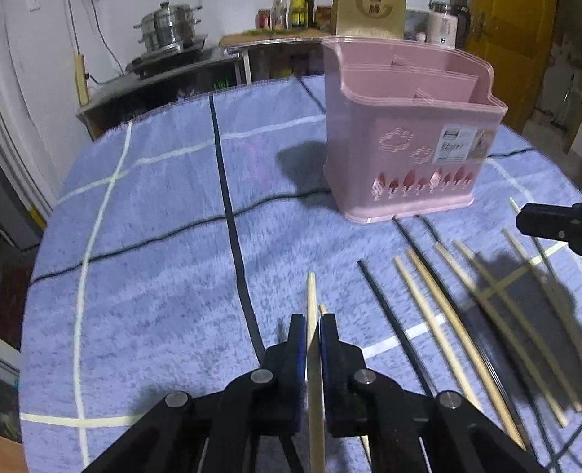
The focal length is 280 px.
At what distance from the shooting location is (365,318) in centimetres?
17.4

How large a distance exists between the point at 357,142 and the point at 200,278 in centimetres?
15.3

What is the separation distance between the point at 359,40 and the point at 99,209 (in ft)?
1.11

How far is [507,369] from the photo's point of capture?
0.432 feet

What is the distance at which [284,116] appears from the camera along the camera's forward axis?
1.241 ft

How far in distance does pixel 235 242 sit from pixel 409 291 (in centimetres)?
14.1

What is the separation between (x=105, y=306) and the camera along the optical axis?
19.1 centimetres

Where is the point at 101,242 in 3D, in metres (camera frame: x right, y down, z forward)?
(-0.201, 0.003, 0.242)

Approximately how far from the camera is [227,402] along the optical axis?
2.59 inches

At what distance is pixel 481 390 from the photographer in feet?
0.42

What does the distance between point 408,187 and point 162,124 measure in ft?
1.29

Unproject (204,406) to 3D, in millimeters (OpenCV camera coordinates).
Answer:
(-26, 48, 66)

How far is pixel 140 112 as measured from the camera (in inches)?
41.03

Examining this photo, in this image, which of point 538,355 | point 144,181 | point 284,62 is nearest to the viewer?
point 538,355

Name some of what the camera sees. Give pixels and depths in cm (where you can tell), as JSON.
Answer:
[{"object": "steel steamer pot", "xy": [170, 27]}, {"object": "pink chopstick basket", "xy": [408, 134], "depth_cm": 17.6}, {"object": "blue tablecloth", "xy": [160, 251], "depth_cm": 22.5}, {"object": "pale wooden chopstick", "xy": [312, 296]}, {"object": "yellow door", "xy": [511, 3]}, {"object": "gold box", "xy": [369, 3]}]

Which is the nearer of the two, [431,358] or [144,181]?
[431,358]

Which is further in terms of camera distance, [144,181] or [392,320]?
[144,181]

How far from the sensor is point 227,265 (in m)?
0.21
